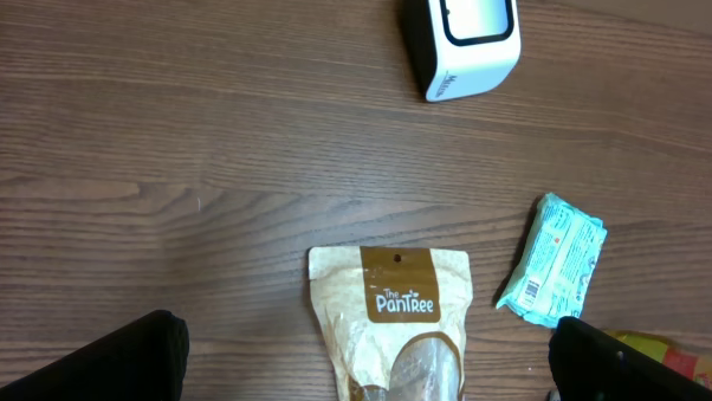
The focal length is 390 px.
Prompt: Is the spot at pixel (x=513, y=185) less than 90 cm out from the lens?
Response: Yes

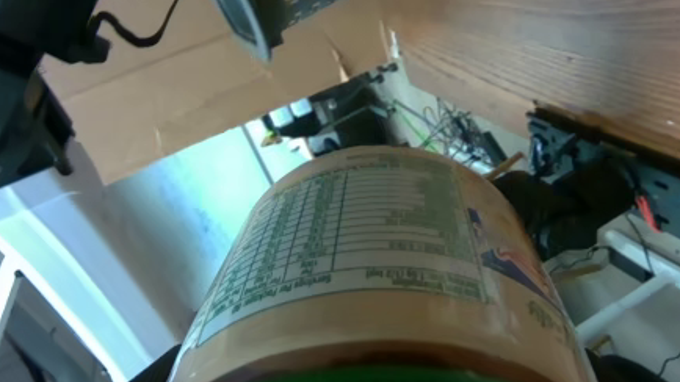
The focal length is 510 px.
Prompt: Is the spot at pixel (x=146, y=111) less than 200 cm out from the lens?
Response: Yes

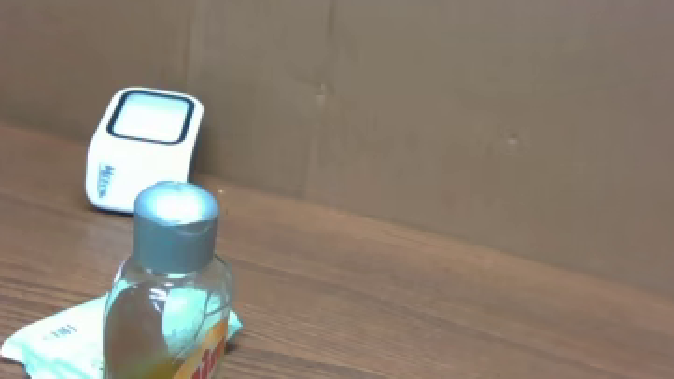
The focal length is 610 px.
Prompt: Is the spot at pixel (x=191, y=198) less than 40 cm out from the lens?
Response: Yes

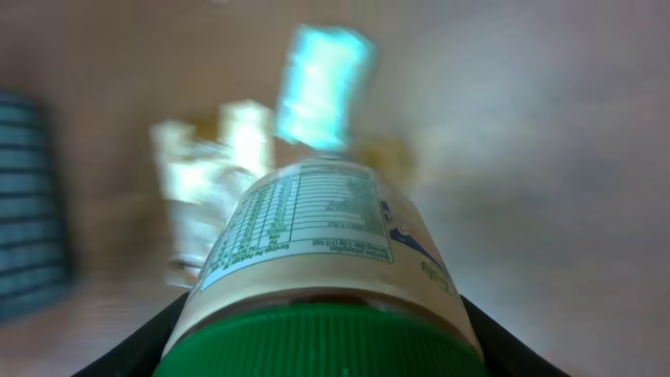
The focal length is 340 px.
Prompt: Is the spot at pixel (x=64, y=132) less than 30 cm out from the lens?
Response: No

